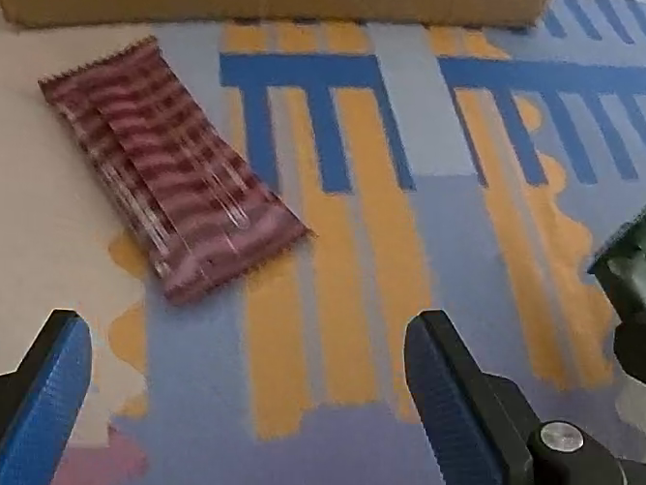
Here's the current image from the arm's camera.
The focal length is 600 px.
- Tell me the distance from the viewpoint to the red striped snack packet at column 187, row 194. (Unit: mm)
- 177 mm.
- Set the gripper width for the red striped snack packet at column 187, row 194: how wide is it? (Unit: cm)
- About 3.9 cm, judging by the image.
